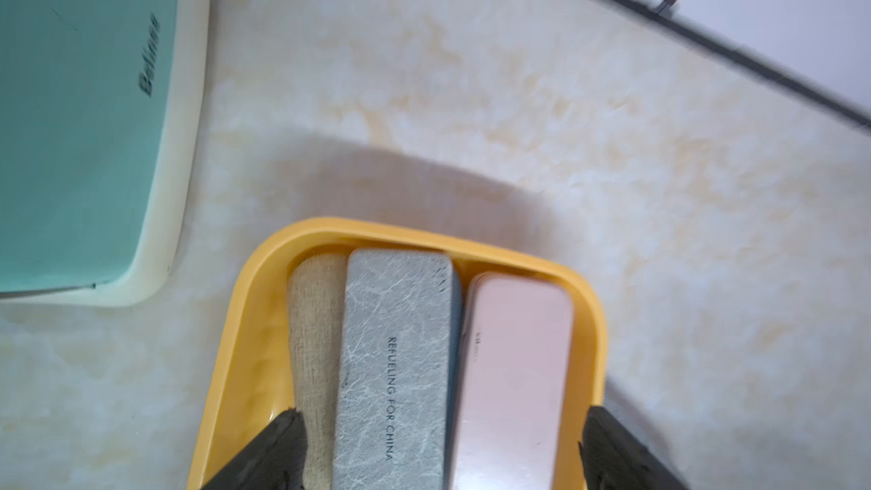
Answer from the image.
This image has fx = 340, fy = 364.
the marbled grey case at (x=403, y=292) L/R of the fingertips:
Left
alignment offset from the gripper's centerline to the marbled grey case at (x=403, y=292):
Left 2.0 cm and down 2.8 cm
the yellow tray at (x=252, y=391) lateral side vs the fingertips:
Left
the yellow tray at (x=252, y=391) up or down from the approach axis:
Down
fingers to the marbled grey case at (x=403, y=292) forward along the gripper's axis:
10.4 cm
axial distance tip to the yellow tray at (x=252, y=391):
8.5 cm
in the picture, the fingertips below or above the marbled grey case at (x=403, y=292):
Below
